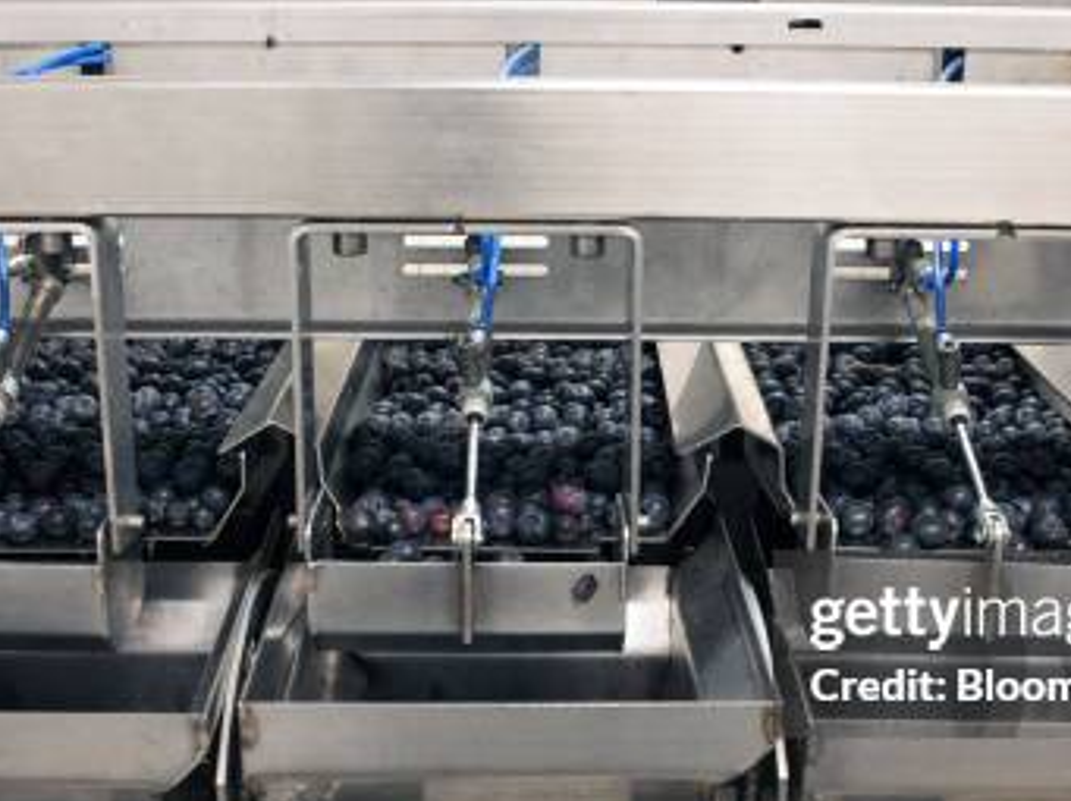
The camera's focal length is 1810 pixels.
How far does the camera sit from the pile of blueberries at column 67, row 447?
82.3 cm
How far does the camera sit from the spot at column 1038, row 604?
71.3 cm
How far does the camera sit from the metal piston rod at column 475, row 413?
70.0 cm
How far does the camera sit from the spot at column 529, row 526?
76.5 cm
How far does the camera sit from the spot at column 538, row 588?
68.7 cm
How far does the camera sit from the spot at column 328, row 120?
62.2 cm
